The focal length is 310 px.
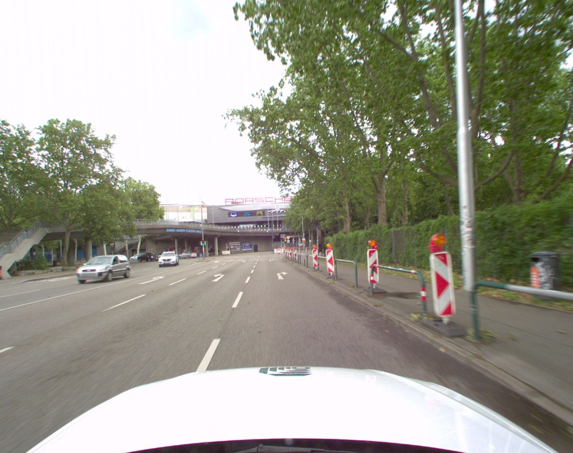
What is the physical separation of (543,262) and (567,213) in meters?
1.53

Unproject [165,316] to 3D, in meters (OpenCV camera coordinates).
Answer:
(-2.83, 2.07, 7.14)

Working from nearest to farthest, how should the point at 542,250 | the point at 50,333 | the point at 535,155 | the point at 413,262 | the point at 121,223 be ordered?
1. the point at 50,333
2. the point at 542,250
3. the point at 535,155
4. the point at 413,262
5. the point at 121,223

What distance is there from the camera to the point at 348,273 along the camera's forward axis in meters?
15.3

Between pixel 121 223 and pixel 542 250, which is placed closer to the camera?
pixel 542 250

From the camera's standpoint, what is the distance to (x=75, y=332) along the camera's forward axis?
591cm

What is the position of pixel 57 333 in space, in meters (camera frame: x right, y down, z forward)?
(-4.51, 2.07, 5.96)

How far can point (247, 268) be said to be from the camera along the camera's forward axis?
24.7 metres

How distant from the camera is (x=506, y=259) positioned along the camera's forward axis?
875 centimetres

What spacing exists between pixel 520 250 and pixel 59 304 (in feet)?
43.7

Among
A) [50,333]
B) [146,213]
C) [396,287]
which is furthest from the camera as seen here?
[146,213]

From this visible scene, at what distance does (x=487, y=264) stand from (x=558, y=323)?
5065mm

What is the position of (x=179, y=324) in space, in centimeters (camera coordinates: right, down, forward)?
(-223, 200, 632)

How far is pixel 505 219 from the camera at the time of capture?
8939 mm

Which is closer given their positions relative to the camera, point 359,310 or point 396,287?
point 359,310

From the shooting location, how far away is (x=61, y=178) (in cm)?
3708

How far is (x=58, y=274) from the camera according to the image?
2905 centimetres

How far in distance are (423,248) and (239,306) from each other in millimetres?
8842

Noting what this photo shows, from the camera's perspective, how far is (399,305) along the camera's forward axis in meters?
7.02

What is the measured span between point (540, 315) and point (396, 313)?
93.3 inches

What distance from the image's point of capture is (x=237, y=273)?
19739mm

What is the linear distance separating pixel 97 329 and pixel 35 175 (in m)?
33.4
